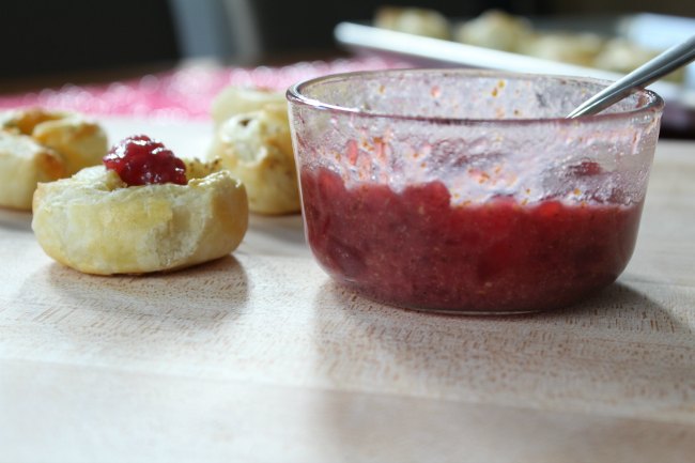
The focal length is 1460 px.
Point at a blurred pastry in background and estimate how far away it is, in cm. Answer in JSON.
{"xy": [257, 148], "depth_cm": 56.3}
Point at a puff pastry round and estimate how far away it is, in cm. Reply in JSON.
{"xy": [139, 220], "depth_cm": 47.1}
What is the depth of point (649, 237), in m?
0.531
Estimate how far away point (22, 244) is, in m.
0.520
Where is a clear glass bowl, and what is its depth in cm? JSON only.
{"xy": [470, 185], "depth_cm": 42.4}
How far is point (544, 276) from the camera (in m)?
0.433
